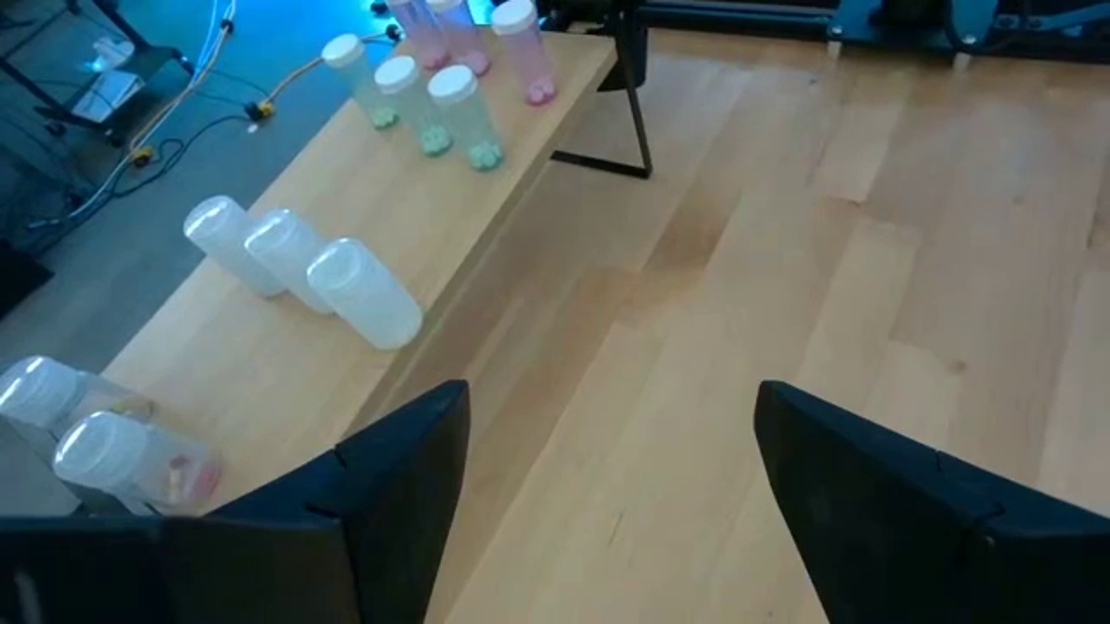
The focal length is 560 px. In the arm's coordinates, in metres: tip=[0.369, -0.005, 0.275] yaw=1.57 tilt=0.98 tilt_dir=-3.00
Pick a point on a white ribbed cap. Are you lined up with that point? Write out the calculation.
White ribbed cap: at (40, 382)
Going straight down, the gripper lands at: (676, 617)
Gap right in the image ≈ -0.302 m
Gap up in the image ≈ 0.090 m
Image right, in the arm's axes = (cos(yaw), sin(yaw)) = (cos(1.57), sin(1.57)) = (0.001, 1.000)
Image up, in the arm's axes = (-sin(yaw), cos(yaw)) = (-1.000, 0.001)
Move = gap right · image right + gap up · image up = -0.302 · (0.001, 1.000) + 0.090 · (-1.000, 0.001) = (-0.090, -0.302) m
New position = tip + move = (0.369, -0.005) + (-0.090, -0.302) = (0.279, -0.307) m
Length of the move = √((-0.090)² + (-0.302)²) = 0.315 m
Lined up (within 0.02 m)? 0.315 ≥ 0.02, so no
